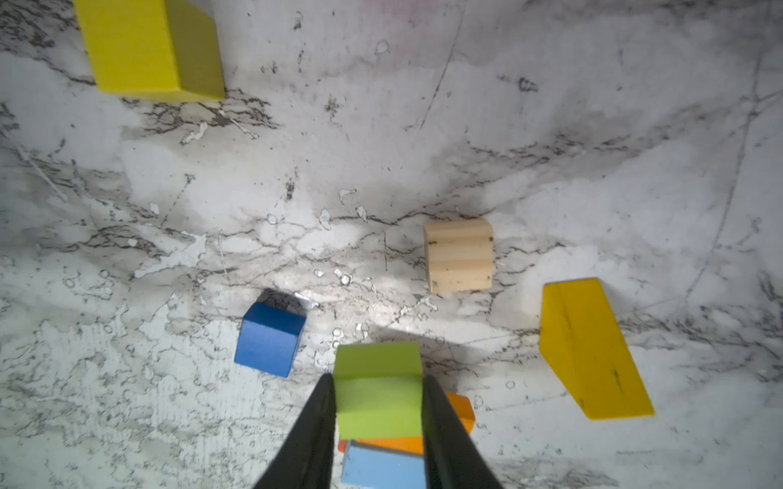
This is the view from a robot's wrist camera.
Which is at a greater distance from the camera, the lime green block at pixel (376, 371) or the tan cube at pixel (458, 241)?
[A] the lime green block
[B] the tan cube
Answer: [B] the tan cube
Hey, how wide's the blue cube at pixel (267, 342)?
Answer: 3.0 cm
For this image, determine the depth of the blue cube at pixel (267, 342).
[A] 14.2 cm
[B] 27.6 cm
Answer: [A] 14.2 cm
